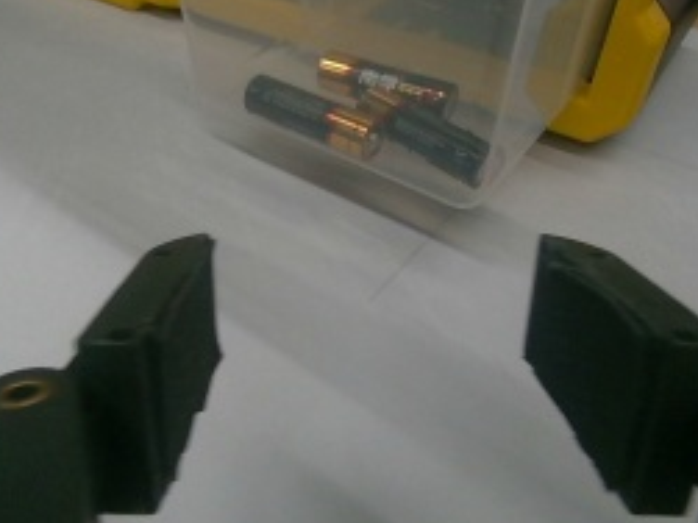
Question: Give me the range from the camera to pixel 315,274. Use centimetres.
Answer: 19.0cm or so.

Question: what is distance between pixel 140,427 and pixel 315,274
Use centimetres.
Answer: Close to 12.0cm.

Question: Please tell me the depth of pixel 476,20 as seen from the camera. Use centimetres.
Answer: About 14.6cm from the camera.

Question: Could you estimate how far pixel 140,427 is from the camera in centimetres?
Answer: It's roughly 7.2cm from the lens.

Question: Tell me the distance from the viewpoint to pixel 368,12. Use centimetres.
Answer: It's roughly 16.3cm from the lens.

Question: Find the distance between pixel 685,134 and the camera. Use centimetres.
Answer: It's roughly 25.6cm from the lens.

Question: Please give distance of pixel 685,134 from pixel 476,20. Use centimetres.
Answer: My estimate is 15.5cm.

